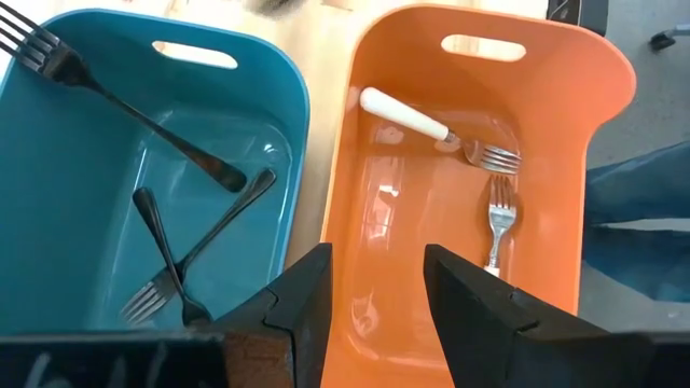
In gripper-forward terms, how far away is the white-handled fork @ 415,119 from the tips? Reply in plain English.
About 0.188 m along the axis.
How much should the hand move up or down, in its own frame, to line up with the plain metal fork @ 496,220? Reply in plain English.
The TCP, moving up or down in gripper coordinates to center on the plain metal fork @ 496,220, needs to go 0.074 m down.
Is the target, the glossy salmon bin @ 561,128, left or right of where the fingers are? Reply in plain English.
Pretty sure it's right.
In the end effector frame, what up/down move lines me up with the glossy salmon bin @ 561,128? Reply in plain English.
Offset is 0.012 m up.
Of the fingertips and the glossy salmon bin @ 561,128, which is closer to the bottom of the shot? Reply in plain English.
The fingertips are closer to the bottom edge than the glossy salmon bin @ 561,128.
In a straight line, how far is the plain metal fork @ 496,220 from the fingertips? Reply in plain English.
The fingertips are 0.245 m from the plain metal fork @ 496,220.
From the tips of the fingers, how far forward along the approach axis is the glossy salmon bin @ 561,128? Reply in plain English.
0.187 m in the pointing direction.
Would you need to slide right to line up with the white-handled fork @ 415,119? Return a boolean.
True
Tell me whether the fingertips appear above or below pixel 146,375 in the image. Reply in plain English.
In the image, the fingertips are above pixel 146,375.
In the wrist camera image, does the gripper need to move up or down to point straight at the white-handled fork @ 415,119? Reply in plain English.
Direction: up.
